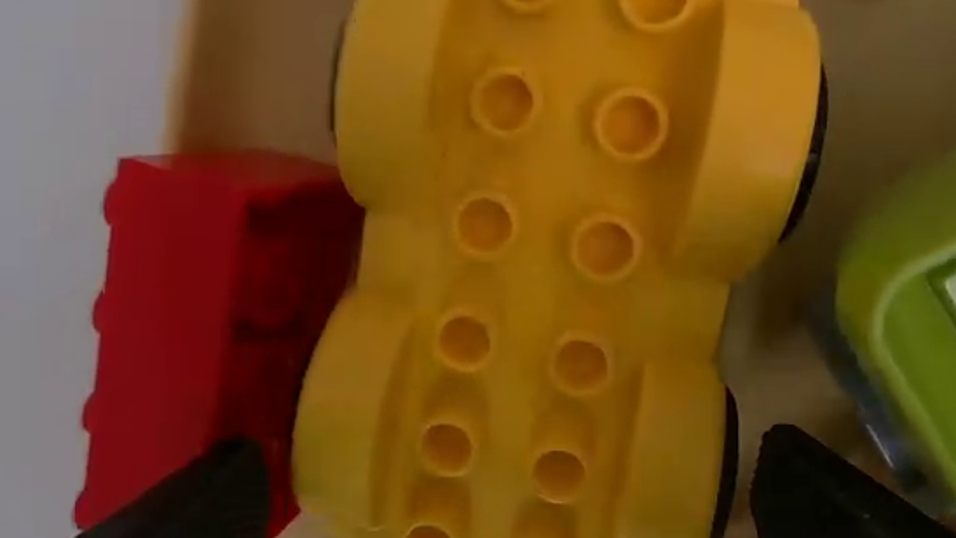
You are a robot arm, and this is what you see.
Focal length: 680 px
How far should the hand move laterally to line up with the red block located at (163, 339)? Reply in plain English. Just about 4.8 centimetres to the left.
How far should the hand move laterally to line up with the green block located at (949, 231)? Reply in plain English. Just about 4.5 centimetres to the right.
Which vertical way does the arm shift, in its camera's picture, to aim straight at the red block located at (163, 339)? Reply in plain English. In the picture, up.
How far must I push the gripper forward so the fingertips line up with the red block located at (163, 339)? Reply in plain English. 0.6 centimetres along the approach axis.
